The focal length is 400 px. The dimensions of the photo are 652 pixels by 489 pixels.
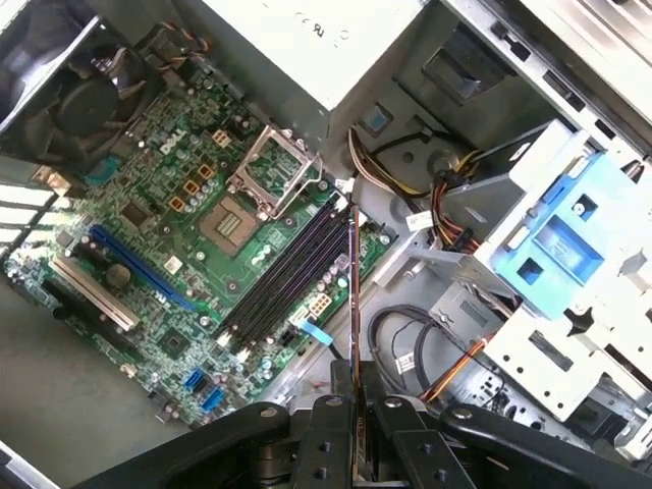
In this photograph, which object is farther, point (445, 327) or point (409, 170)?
point (409, 170)

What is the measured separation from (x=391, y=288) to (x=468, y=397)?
0.12m

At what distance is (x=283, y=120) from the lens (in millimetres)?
317

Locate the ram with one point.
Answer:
[354, 296]

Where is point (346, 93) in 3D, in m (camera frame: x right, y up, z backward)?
(0.011, 0.082, -0.211)

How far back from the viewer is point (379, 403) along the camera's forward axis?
0.12 m

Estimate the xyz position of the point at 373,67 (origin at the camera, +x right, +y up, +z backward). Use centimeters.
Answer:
(2.5, 10.0, -22.0)

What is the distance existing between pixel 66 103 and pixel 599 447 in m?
0.35

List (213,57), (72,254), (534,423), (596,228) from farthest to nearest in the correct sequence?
1. (72,254)
2. (213,57)
3. (534,423)
4. (596,228)

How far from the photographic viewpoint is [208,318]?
35.2 centimetres

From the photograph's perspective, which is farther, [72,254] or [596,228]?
[72,254]

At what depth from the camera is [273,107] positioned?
30.8 centimetres

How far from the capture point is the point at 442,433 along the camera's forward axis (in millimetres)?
106

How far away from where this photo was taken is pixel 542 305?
0.674 ft

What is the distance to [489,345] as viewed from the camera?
21.3 cm

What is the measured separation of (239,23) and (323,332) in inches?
9.25

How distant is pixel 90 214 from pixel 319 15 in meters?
0.26

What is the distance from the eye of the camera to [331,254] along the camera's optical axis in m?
0.35
